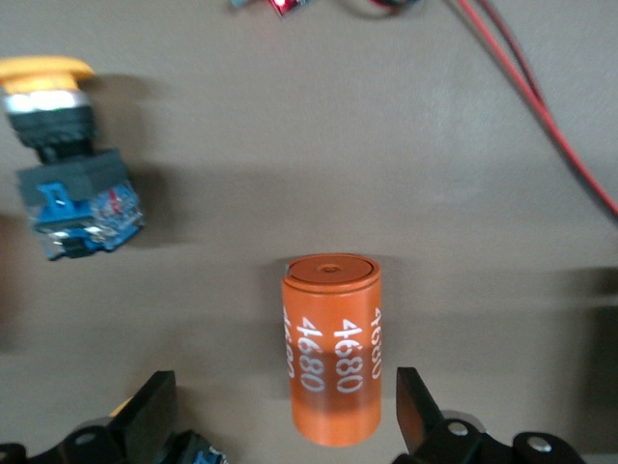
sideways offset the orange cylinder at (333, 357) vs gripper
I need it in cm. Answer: right by 1.9
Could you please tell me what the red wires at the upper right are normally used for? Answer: Carrying electricity.
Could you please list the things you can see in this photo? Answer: I can see an orange cylinder marked 4680, a yellow-capped button with a dark and blue body, red wires, black gripper fingers and a grey surface, with a few partly visible items at the edges.
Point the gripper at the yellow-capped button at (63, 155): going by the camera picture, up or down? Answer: up
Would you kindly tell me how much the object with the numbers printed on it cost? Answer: Sorry, the photo can't show its price.
